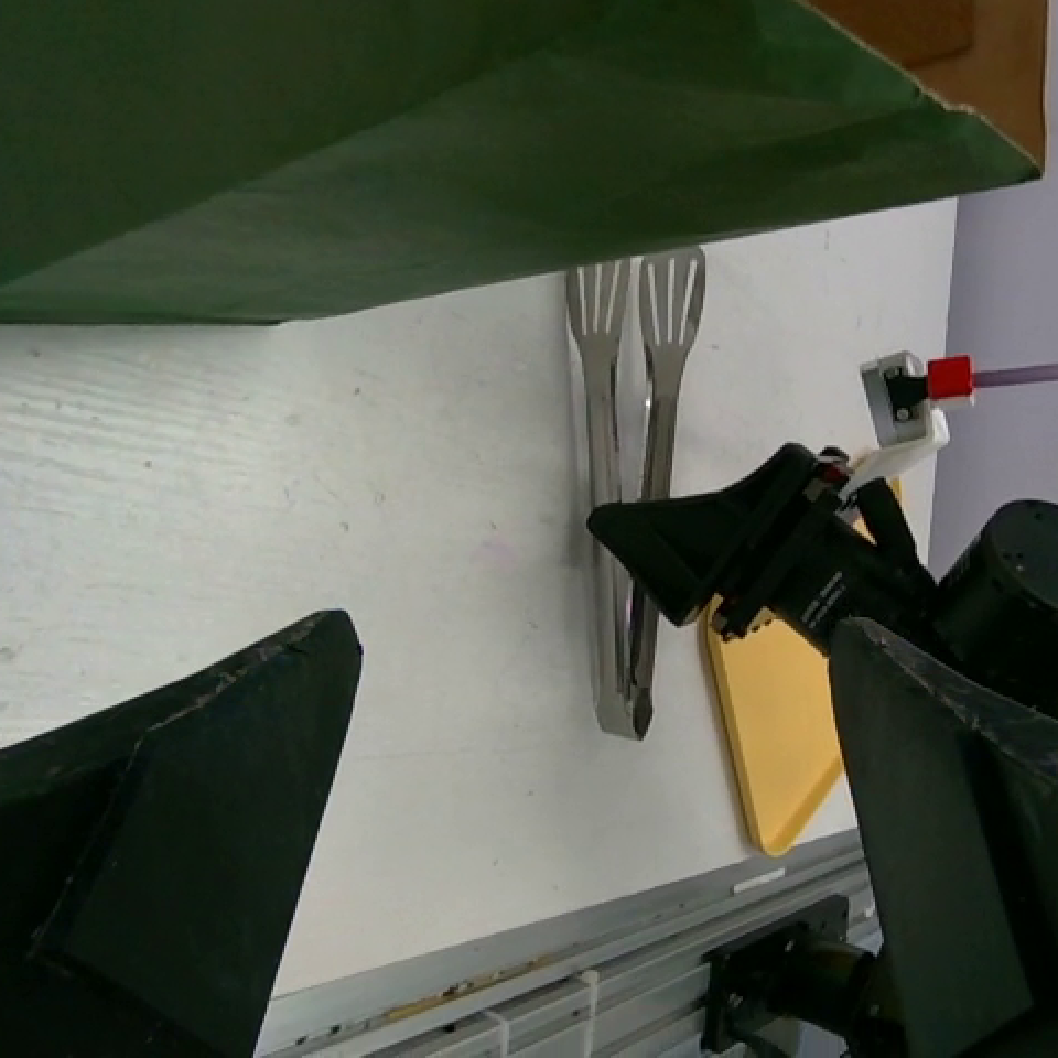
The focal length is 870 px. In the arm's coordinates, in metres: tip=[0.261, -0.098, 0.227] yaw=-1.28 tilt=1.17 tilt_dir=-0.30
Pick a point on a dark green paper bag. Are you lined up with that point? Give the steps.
Dark green paper bag: at (148, 159)
Spot straight below the gripper: (87, 582)
Gap right in the image ≈ -0.052 m (measured in the arm's xy plane; from this camera angle, the point appears right of the landing spot)
Gap up in the image ≈ 0.078 m
Image right, in the arm's axes = (cos(yaw), sin(yaw)) = (cos(-1.28), sin(-1.28)) = (0.287, -0.958)
Image up, in the arm's axes = (-sin(yaw), cos(yaw)) = (0.958, 0.287)
Move = gap right · image right + gap up · image up = -0.052 · (0.287, -0.958) + 0.078 · (0.958, 0.287) = (0.060, 0.072) m
New position = tip + move = (0.261, -0.098) + (0.060, 0.072) = (0.321, -0.026) m
Length of the move = √(0.060² + 0.072²) = 0.094 m
Lined up (within 0.02 m)? 0.094 ≥ 0.02, so no
